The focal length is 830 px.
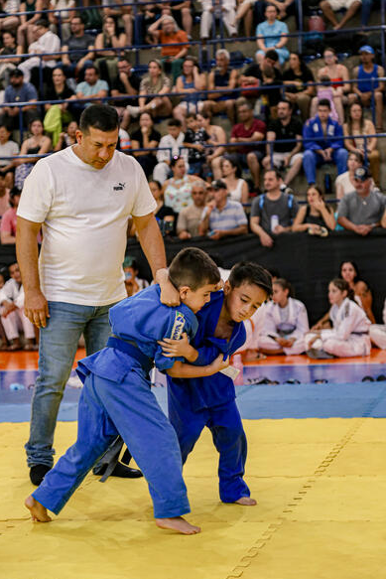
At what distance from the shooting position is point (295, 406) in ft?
21.2

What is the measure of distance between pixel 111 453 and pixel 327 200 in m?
7.91

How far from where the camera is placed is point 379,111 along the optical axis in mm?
12534

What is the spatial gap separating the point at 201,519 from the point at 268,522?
306mm

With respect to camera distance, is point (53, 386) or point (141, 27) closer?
point (53, 386)

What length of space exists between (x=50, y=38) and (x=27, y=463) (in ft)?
39.9

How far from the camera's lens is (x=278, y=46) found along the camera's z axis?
13.6 meters

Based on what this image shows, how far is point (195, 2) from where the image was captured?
15.2 m

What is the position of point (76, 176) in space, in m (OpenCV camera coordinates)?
(-0.60, -0.59, 4.34)

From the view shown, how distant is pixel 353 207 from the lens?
410 inches

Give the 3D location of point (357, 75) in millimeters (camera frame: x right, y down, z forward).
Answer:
(2535, -3284, 12838)

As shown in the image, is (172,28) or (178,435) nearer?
(178,435)

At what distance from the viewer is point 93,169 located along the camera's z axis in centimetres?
438

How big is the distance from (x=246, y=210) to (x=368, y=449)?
6.88m

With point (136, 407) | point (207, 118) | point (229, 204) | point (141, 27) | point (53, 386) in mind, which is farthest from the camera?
point (141, 27)

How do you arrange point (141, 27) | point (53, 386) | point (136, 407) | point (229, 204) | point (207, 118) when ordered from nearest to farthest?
point (136, 407)
point (53, 386)
point (229, 204)
point (207, 118)
point (141, 27)

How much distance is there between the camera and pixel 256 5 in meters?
14.2

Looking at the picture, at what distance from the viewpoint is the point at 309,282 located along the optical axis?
10144mm

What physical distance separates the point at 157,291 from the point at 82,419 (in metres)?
0.66

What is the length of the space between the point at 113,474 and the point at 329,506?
133 centimetres

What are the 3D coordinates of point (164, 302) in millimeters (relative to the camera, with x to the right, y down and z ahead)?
(-121, 54, 3506)

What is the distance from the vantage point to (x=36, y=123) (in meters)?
13.3
